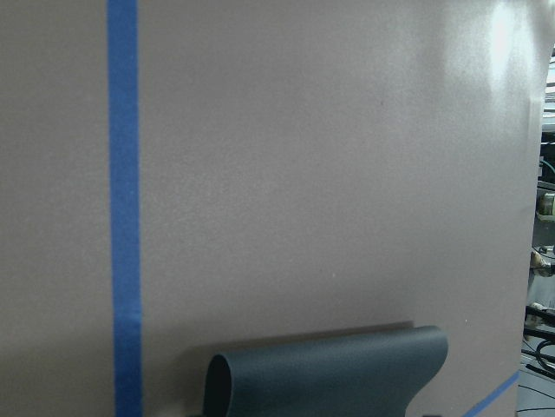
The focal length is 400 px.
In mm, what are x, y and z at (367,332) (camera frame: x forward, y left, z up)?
(253, -56, -79)

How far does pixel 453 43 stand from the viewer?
0.28 metres

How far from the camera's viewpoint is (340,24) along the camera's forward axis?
0.21m

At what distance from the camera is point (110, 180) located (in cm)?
14.2

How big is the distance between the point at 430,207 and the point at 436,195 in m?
0.01

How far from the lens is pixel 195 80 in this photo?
0.16 meters

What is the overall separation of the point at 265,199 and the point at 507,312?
1.112ft

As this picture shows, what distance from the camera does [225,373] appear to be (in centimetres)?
17.0

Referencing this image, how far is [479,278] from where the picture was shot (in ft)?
1.15

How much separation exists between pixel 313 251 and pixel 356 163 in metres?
0.06

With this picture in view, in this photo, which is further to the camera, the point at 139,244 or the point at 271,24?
the point at 271,24

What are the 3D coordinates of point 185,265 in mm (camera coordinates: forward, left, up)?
(165, 38, -24)

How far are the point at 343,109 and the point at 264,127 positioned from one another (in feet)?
0.18

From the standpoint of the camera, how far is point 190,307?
168 mm

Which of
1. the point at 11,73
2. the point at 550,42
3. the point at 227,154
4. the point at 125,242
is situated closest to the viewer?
the point at 11,73

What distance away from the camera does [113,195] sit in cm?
14.3

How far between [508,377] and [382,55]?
1.247ft

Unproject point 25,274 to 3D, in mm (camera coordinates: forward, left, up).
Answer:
(127, 80, -21)

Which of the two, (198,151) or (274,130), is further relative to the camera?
(274,130)

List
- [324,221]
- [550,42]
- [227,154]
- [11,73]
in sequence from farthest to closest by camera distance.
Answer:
[550,42] > [324,221] > [227,154] > [11,73]

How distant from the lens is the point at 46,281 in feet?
0.43

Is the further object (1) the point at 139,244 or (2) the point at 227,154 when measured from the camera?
(2) the point at 227,154

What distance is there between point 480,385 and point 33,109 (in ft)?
1.38
